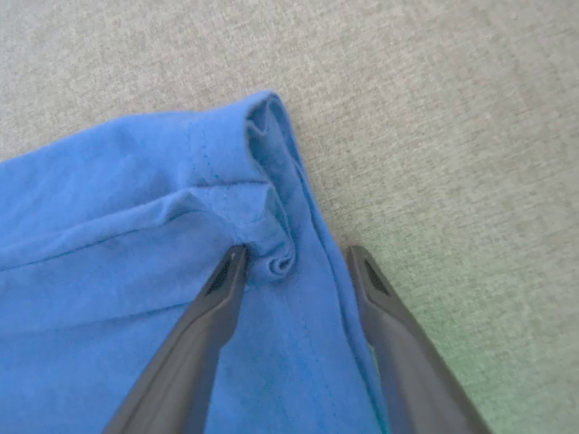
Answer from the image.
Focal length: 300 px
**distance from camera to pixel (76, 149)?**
Estimated at 11cm.

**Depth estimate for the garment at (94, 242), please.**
About 10cm.

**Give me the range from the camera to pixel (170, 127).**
It's 10cm away.

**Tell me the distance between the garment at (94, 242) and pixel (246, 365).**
About 7cm, straight-line.

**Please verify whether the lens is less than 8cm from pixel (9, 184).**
No

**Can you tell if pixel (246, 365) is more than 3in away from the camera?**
Yes

